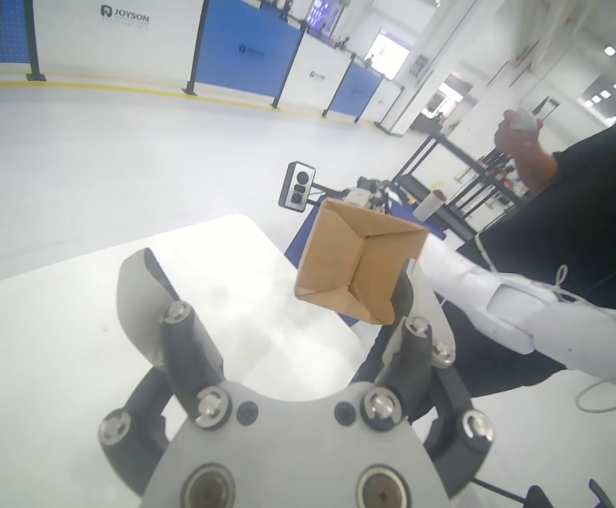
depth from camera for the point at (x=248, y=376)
approximately 47.3 cm

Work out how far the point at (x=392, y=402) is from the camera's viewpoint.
approximately 5.8 cm

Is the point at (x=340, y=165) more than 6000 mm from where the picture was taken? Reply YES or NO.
NO

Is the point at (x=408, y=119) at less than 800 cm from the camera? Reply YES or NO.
YES

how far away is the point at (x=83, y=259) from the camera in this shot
approximately 47.1 cm

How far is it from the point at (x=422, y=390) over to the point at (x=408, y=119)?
approximately 702.9 cm

